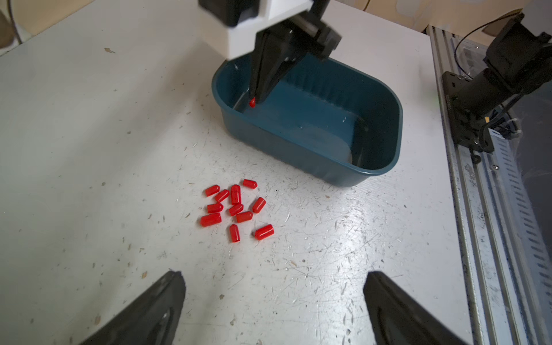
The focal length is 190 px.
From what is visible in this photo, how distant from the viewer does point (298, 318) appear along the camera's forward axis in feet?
0.65

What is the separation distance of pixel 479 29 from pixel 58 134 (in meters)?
0.94

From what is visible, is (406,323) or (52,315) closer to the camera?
(406,323)

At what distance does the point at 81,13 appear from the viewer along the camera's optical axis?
0.34 m

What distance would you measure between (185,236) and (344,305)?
18.8 centimetres

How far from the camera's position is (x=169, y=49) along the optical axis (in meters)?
0.34

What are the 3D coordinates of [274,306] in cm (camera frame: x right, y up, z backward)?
(-0.1, -13.1, -19.9)

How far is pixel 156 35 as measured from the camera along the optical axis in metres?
0.35

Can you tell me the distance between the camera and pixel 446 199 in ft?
0.96

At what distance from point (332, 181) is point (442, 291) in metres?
0.18

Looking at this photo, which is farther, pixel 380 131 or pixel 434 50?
pixel 434 50

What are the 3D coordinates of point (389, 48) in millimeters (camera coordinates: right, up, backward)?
(273, 271, -459)

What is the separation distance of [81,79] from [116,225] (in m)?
0.23

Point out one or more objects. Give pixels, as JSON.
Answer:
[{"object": "box", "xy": [370, 171]}]

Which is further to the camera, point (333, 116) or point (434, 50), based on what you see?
point (434, 50)

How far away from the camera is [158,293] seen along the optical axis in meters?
0.08

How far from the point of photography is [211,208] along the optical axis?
0.736 feet

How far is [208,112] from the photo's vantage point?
292 mm
